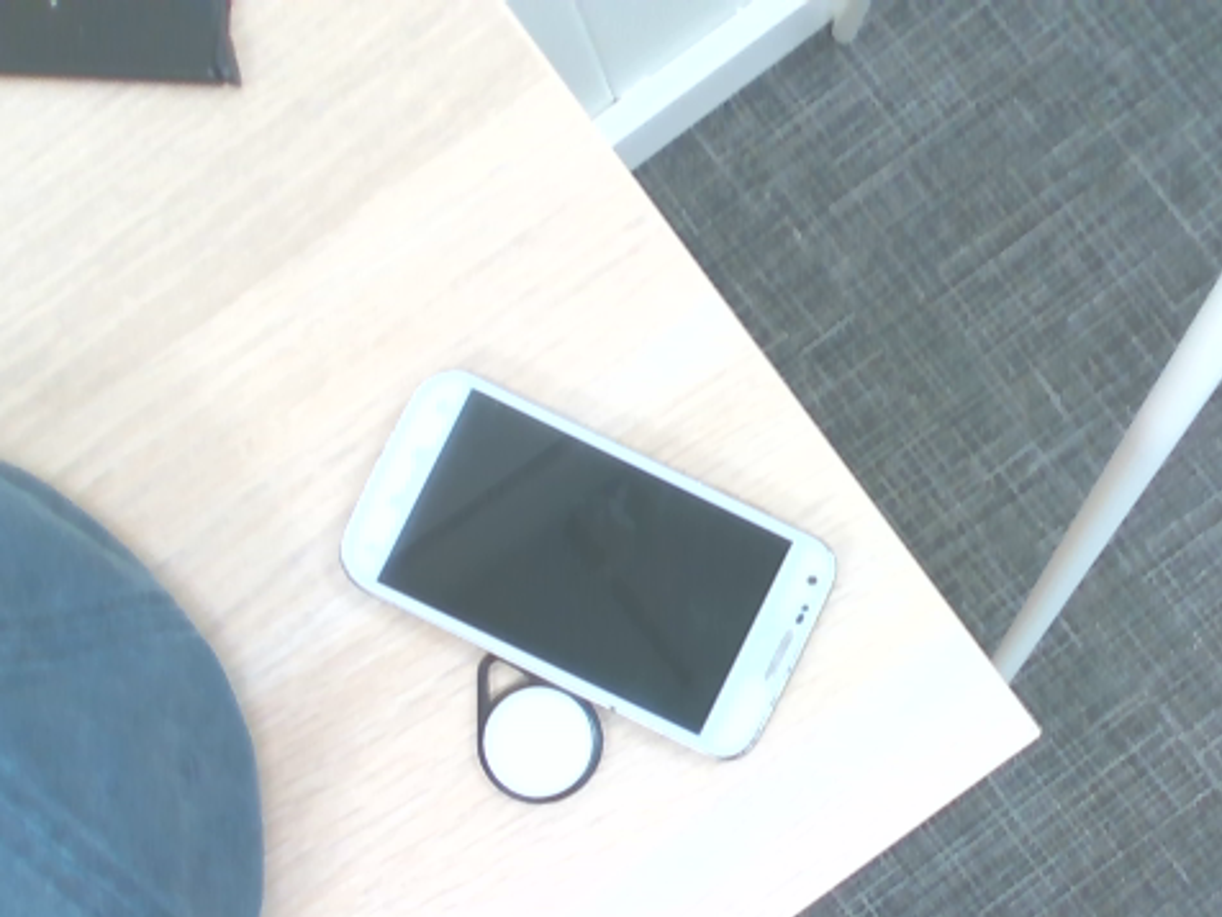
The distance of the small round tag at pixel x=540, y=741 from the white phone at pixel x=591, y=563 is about five centimetres.
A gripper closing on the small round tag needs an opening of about four centimetres.
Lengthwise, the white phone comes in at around thirteen centimetres.
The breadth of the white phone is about seven centimetres.
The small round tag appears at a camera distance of forty-four centimetres.
